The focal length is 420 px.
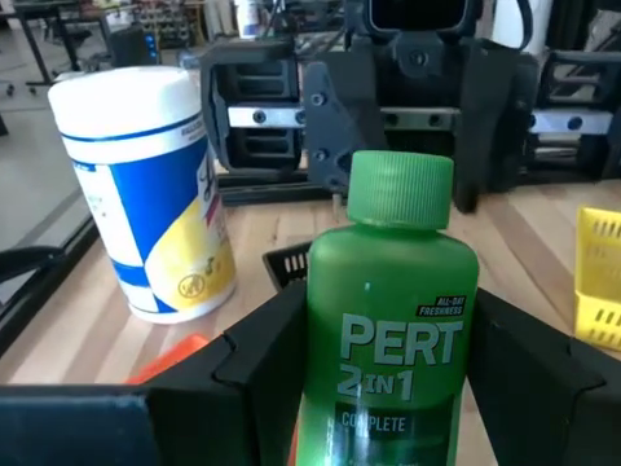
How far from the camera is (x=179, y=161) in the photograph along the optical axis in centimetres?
34.0

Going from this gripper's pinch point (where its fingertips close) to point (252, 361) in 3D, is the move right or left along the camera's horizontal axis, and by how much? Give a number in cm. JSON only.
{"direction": "left", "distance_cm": 2.9}

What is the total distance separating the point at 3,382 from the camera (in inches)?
14.56

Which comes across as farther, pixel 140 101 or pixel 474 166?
pixel 140 101

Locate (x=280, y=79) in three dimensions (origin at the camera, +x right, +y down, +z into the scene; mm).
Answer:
(-14, -72, 198)

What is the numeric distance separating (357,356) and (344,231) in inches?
1.08

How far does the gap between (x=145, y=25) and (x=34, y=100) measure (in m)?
1.886

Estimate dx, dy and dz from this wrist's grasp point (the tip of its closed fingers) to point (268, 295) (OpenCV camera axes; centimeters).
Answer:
(-6.1, 4.4, 32.4)

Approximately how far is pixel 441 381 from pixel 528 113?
0.131m

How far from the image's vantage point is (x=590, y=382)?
2.23 inches

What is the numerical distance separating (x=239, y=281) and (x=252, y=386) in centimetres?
40.4

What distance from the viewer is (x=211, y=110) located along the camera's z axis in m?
0.198

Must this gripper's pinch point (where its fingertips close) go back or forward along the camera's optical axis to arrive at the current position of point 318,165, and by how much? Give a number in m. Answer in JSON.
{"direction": "forward", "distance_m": 0.083}

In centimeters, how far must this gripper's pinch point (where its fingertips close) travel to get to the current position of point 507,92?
10.9

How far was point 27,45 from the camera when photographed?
542.4 cm

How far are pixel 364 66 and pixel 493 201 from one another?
17.96 inches

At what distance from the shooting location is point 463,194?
0.427ft

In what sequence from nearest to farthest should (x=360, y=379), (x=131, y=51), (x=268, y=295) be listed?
(x=360, y=379)
(x=268, y=295)
(x=131, y=51)

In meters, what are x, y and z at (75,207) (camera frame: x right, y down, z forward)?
(-1.505, -0.163, 2.824)

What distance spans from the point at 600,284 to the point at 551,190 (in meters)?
0.216

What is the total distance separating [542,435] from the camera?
6.5 cm

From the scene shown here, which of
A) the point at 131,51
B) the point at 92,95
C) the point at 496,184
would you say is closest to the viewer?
the point at 496,184

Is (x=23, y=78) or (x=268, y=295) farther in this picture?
(x=23, y=78)

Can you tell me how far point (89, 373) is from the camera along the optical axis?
1.204 feet

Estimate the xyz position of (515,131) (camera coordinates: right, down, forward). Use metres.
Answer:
(0.087, -0.043, 0.170)

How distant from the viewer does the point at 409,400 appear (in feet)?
0.284

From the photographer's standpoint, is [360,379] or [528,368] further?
[360,379]
